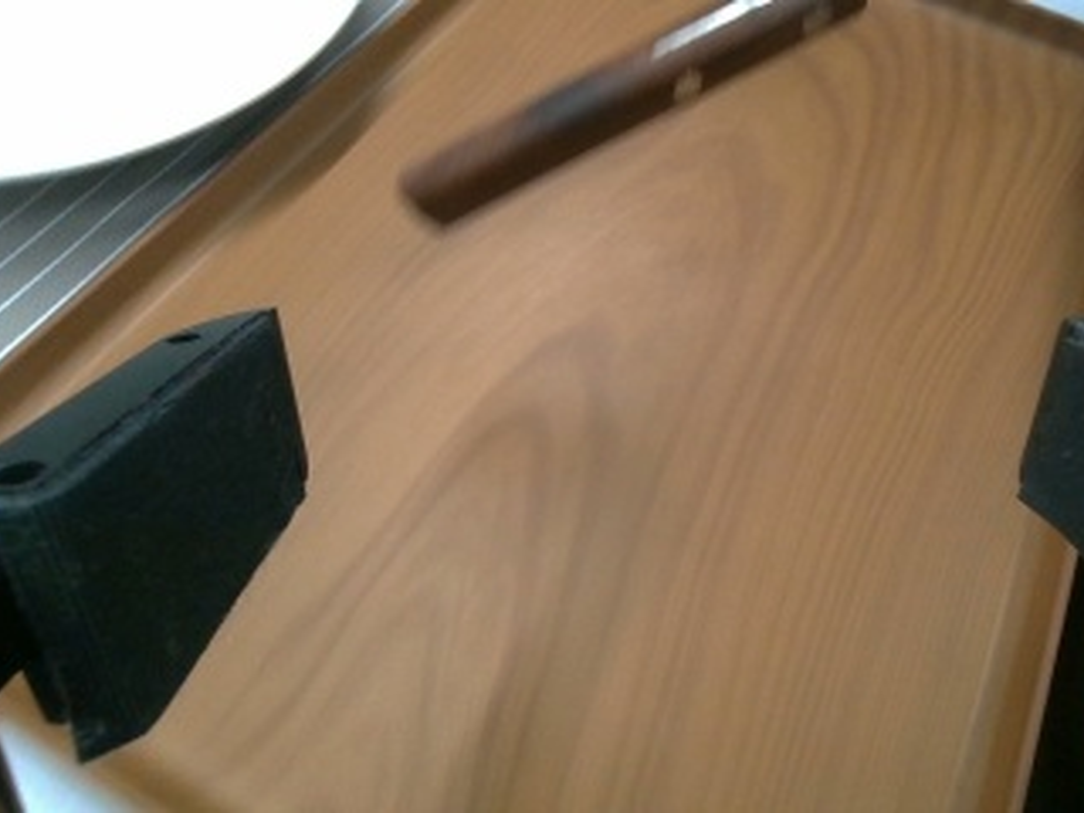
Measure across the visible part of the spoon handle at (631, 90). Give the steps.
Actual size ≈ 1.2 cm
Edge pixels: (614, 58), (645, 118)
Size in pixels = √((645 − 614)² + (118 − 58)²) = 68 px
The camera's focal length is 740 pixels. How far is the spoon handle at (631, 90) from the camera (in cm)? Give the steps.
Distance from the camera = focal length × actual size ÷ size in pixels = 740 × 1.2 ÷ 68 = 13.1 cm
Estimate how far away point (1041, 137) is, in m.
0.27
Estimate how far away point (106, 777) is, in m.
0.15
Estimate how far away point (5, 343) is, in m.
0.21
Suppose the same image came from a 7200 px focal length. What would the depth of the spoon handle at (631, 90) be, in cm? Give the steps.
Distance from the camera = focal length × actual size ÷ size in pixels = 7200 × 1.2 ÷ 68 = 127.1 cm
